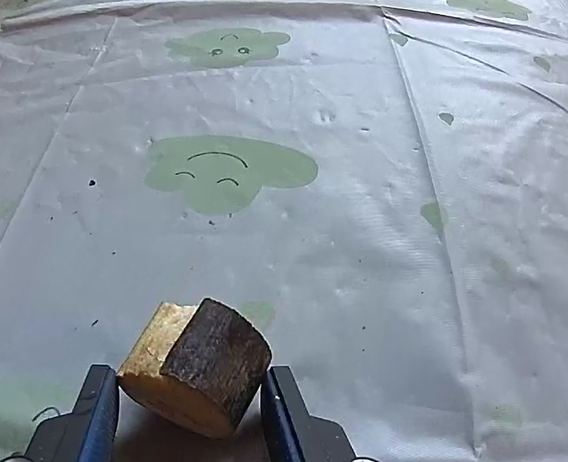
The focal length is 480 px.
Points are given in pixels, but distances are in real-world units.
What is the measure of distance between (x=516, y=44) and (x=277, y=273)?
226 mm

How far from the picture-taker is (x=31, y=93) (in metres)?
0.230

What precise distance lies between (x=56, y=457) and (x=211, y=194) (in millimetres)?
122

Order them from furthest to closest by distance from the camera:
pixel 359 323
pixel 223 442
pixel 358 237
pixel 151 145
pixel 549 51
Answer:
pixel 549 51 > pixel 151 145 > pixel 358 237 > pixel 359 323 > pixel 223 442

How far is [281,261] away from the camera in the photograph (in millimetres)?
160

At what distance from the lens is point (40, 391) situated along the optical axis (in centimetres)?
12.6

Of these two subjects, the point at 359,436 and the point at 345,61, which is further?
the point at 345,61

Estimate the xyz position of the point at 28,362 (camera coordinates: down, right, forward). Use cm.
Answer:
(4.2, -8.0, 13.2)

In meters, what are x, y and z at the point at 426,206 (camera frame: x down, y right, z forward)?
(-0.010, 0.055, 0.177)

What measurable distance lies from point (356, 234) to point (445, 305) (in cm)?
4.0

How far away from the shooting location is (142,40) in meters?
0.257

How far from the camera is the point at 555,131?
210 mm

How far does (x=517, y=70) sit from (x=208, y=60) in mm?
176

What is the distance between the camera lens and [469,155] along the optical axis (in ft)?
0.643

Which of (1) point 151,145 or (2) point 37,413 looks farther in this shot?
(1) point 151,145

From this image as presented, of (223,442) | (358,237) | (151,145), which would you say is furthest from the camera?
(151,145)

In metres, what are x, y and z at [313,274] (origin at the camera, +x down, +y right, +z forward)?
(0.014, 0.010, 0.157)

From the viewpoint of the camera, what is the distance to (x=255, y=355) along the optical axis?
112mm

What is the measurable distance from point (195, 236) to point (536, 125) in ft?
0.572

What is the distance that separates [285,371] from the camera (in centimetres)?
11.5

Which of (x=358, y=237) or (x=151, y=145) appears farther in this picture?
(x=151, y=145)

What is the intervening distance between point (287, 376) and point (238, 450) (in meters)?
0.027

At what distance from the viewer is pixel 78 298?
149 millimetres
